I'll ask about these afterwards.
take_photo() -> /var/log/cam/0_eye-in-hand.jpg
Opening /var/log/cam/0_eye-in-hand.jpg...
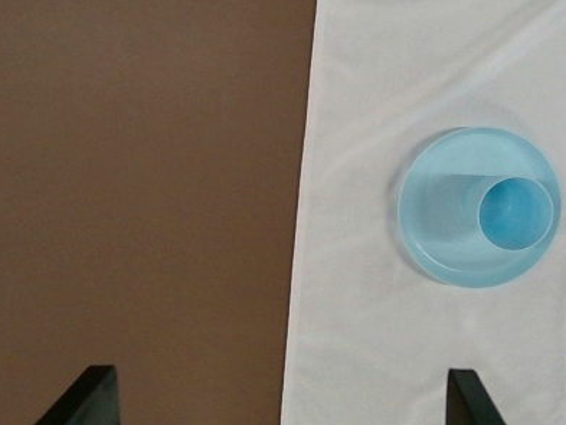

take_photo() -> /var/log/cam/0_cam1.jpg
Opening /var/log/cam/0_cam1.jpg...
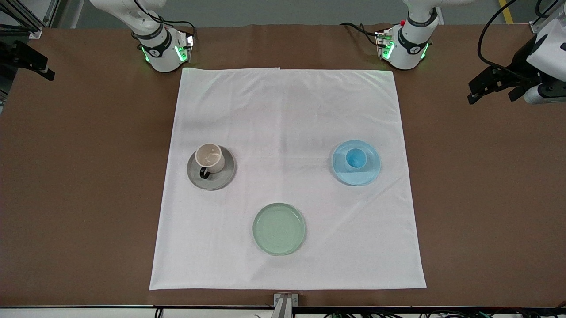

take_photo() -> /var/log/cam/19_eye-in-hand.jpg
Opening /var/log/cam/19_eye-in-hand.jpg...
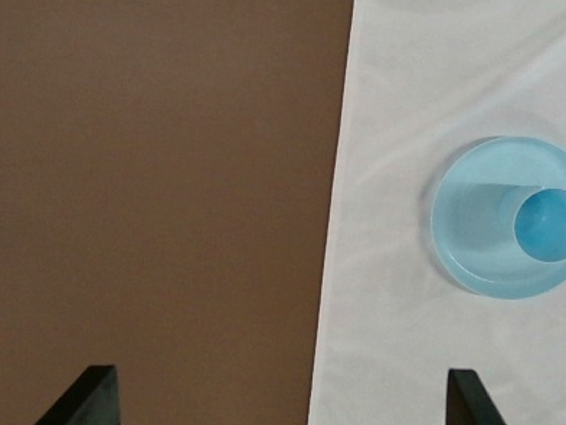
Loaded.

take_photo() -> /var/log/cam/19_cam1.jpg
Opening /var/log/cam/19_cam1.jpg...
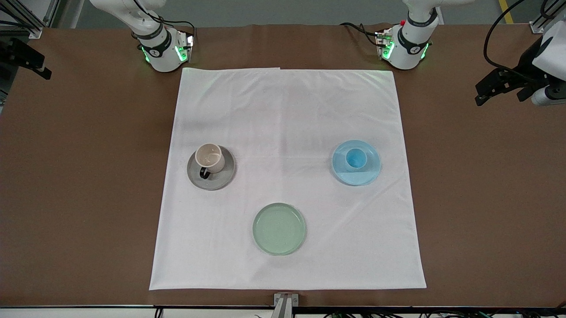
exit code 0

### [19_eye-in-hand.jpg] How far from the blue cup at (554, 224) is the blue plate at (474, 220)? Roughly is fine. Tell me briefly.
Straight line: 86 mm.

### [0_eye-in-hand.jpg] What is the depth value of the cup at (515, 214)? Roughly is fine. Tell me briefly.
About 586 mm from the camera.

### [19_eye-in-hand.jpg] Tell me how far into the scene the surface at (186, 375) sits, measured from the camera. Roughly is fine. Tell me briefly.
Roughly 695 mm.

